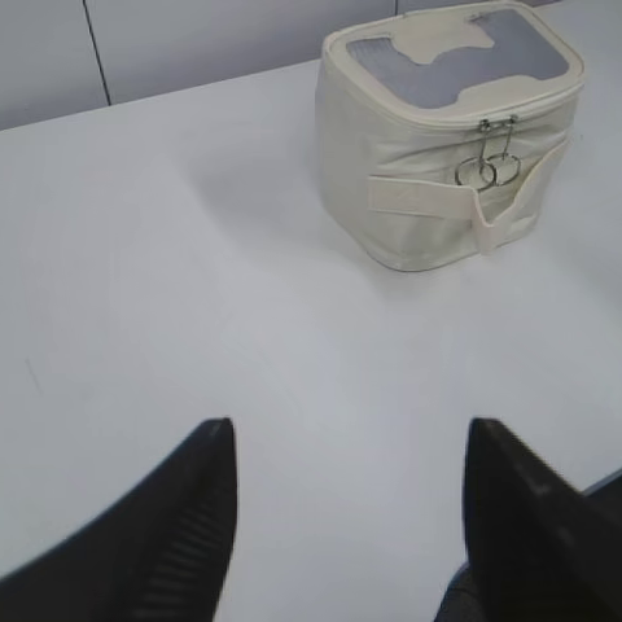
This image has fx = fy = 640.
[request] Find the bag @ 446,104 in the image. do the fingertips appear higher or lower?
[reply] Lower
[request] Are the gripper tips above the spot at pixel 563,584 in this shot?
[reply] Yes
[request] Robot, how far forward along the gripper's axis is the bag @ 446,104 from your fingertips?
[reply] 33.4 centimeters
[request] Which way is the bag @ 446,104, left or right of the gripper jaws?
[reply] Right
